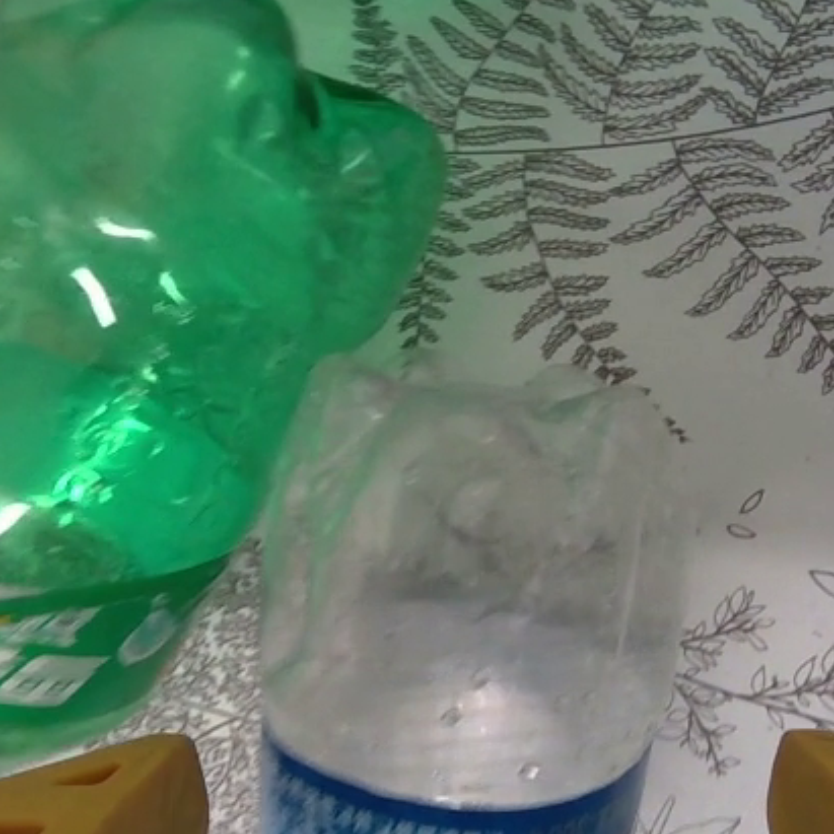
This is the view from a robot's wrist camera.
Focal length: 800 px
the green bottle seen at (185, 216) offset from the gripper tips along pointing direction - 0.032 m
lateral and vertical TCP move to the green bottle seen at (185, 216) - 0.037 m to the left / 0.058 m up
